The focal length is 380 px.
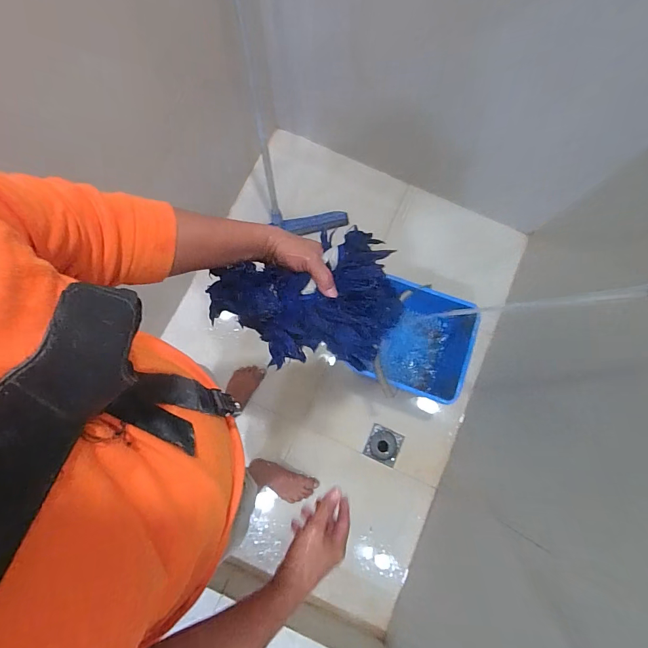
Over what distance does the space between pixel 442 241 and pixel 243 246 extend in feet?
3.601

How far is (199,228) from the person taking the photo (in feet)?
1.525

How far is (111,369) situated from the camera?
0.218 m

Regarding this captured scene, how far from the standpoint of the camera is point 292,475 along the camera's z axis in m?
1.270

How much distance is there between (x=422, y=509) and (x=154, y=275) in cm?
118.3

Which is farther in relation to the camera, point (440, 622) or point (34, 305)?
point (440, 622)

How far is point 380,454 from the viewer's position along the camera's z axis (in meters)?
1.296

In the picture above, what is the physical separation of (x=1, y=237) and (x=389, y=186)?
140.9 centimetres

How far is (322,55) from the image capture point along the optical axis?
115.5 centimetres

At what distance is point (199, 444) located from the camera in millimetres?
351

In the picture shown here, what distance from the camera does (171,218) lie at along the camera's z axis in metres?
0.431

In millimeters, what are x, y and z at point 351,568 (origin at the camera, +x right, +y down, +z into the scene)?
(91, 798, 1222)

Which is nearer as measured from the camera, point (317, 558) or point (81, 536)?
point (81, 536)

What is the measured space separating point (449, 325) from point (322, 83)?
2.942 feet

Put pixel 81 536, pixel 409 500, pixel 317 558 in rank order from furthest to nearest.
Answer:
1. pixel 409 500
2. pixel 317 558
3. pixel 81 536

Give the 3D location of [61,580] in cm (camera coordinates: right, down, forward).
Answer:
(-13.9, 13.6, 19.8)

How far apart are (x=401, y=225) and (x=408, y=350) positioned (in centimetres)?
49.7

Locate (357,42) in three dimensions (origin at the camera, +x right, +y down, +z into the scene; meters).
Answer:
(0.096, -0.816, 1.089)

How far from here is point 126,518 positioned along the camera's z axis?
0.841 ft

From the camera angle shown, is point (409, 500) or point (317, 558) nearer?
point (317, 558)

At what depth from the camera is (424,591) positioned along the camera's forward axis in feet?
3.745

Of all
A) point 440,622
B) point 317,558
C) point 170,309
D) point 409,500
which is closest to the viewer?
point 317,558

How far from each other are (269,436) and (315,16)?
4.270 ft
